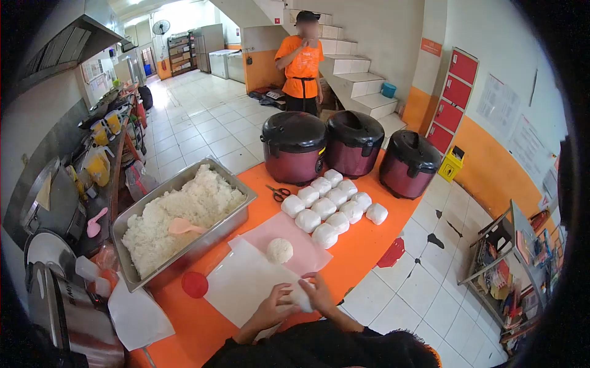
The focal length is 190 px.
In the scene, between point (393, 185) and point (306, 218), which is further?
point (393, 185)

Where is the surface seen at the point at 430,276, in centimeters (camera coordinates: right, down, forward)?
(136.2, 87.0, 119.6)

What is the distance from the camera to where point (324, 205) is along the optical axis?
2.298ft

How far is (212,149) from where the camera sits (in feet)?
7.690

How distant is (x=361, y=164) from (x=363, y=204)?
206mm

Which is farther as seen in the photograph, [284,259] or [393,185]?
[393,185]

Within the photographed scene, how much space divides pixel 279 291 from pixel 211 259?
0.273 meters

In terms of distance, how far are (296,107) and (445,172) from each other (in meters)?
2.518

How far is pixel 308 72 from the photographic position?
144.2 cm

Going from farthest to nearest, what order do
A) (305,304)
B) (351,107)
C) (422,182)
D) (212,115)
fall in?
(212,115), (351,107), (422,182), (305,304)

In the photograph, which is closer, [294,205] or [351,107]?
[294,205]

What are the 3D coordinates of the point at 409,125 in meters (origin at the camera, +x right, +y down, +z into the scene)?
(1.806, -0.828, 2.191)

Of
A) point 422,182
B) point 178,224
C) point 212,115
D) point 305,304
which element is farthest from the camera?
point 212,115

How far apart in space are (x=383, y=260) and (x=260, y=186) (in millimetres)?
931

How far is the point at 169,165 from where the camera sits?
2.124 meters

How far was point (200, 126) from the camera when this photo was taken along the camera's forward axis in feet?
9.462

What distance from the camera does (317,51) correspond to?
134.4 centimetres

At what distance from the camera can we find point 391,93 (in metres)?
2.370

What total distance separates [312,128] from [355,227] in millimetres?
406

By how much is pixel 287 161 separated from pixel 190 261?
50.3 cm

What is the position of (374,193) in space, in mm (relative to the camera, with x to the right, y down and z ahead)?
(402, 49, 776)

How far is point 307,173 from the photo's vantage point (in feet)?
2.468

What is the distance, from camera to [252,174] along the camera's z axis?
0.905 metres
